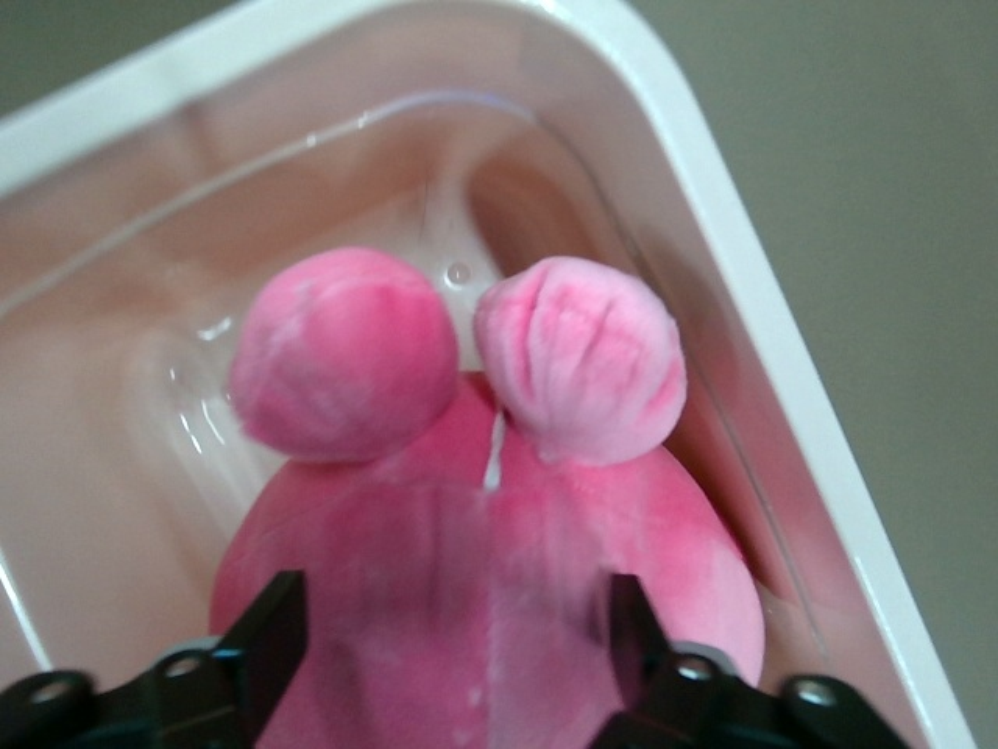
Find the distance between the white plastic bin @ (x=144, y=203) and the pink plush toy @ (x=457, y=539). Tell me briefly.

About 128 mm apart.

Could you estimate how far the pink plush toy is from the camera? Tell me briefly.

I'd say 165 mm.

